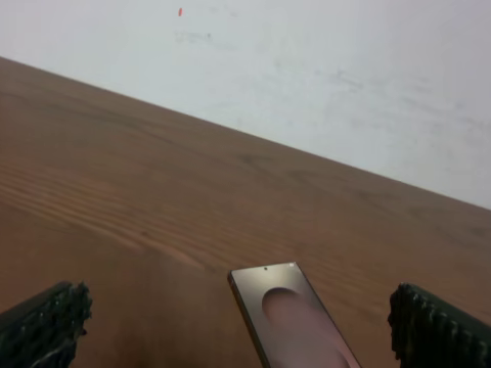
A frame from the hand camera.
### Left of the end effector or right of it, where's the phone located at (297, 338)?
The answer is right.

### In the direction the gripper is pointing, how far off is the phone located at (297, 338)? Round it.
Roughly 0.12 metres ahead of the tips.

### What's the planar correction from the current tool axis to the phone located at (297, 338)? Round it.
Move the gripper 0.05 metres right and 0.16 metres down.

